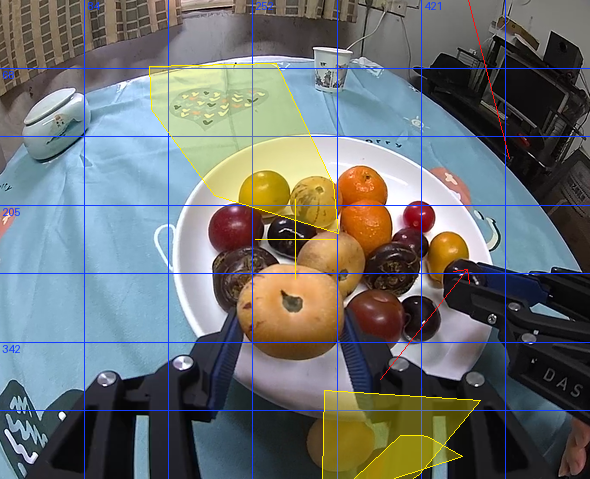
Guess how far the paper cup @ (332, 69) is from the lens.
It's roughly 15.7 in from the lens.
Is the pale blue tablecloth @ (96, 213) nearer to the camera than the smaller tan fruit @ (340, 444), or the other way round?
Should be the smaller tan fruit.
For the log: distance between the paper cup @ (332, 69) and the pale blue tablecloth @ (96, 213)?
They're about 16.7 in apart.
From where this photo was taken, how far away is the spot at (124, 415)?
It's 2.1 in away.
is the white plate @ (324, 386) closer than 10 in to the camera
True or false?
true
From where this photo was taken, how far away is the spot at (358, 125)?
Approximately 14.0 in.
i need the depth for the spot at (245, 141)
Close to 12.1 in.
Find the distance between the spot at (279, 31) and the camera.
I'd estimate 32.5 in.
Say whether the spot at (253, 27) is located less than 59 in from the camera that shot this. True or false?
true
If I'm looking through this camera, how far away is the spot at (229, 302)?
That's 6.0 in.
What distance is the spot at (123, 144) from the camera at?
I'd estimate 11.6 in.
